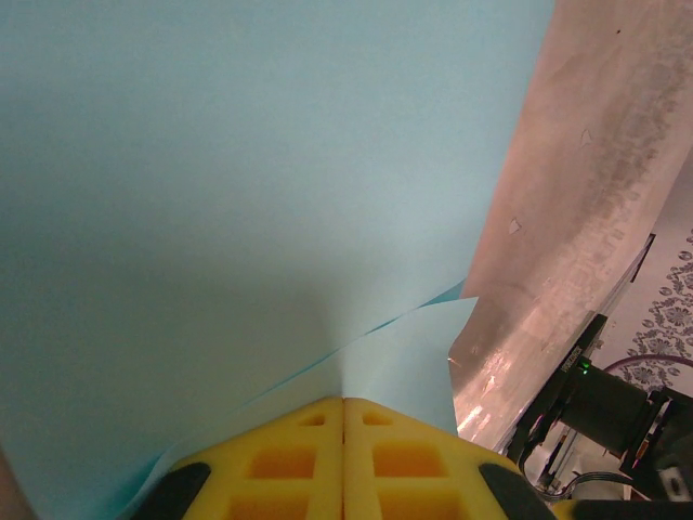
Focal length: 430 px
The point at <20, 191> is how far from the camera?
The camera is separated from the point at <20, 191> by 3.6 centimetres.
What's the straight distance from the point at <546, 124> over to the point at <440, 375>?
Measured point to point, the point at <546, 124> and the point at <440, 375> are 8.0 centimetres apart.
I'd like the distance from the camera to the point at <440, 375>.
The depth of the point at <440, 375> is 13.1 centimetres.
